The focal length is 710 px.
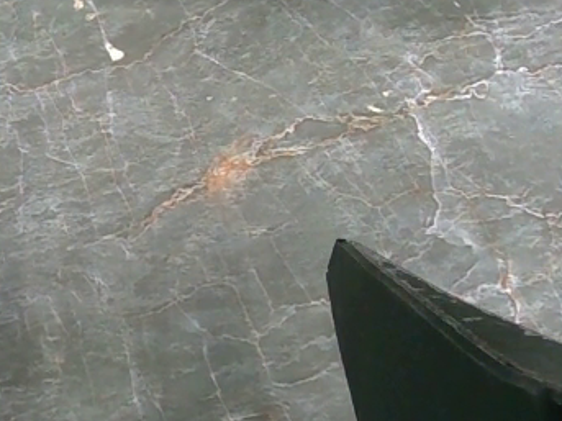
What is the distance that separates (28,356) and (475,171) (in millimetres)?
142

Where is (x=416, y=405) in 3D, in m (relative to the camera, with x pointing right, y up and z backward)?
(0.019, -0.029, -0.113)

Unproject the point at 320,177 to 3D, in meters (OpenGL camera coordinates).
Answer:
(0.011, 0.010, -0.221)

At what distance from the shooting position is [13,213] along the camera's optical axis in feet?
0.669

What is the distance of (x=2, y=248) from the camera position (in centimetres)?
19.9

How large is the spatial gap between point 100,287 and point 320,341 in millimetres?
63

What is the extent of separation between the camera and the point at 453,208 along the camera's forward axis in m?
0.222

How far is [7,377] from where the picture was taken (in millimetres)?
187

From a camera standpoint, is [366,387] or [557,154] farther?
[557,154]

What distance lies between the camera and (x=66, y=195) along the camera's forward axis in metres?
0.208

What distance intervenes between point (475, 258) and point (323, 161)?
0.166ft

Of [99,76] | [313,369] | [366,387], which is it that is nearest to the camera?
[366,387]

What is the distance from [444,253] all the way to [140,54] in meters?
0.112

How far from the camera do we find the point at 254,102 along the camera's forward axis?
227 mm

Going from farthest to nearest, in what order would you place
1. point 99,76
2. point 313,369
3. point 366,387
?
point 99,76, point 313,369, point 366,387

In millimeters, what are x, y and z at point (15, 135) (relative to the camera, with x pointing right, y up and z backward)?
(-83, 24, -213)

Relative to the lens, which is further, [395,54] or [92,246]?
[395,54]

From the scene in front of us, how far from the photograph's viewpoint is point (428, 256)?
0.707 feet

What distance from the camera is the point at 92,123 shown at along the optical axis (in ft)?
0.714

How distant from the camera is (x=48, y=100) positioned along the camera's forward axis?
21.9cm

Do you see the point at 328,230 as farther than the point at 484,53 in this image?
No

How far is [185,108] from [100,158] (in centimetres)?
3.2
